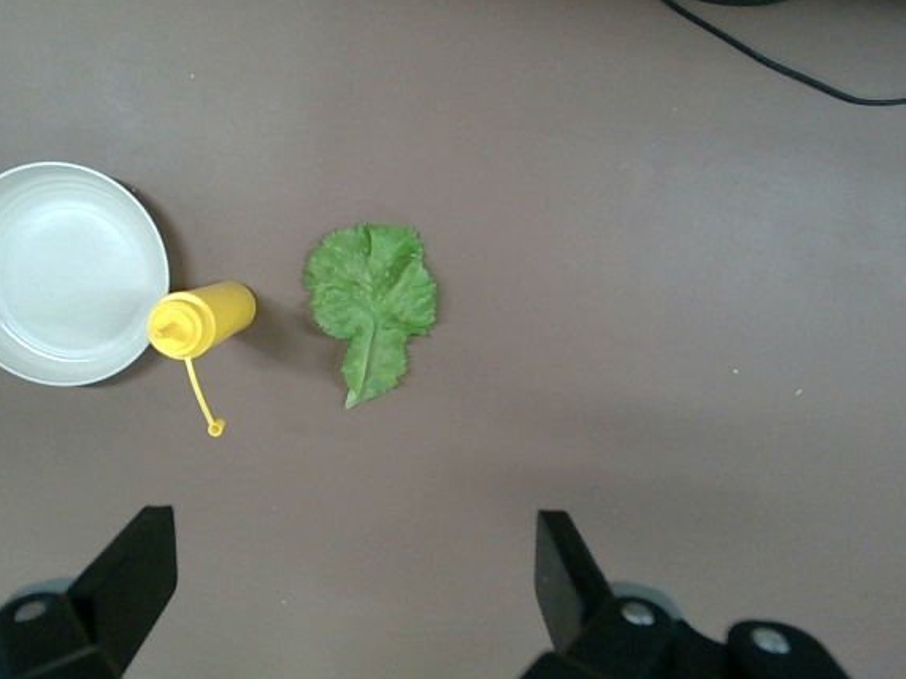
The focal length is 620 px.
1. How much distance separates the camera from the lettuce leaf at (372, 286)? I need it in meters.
~0.55 meters
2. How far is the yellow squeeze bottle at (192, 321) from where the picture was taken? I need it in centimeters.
~42 centimeters
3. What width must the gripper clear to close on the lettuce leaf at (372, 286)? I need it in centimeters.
~11 centimeters
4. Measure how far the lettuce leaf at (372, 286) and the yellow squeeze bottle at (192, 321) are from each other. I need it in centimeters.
~18 centimeters
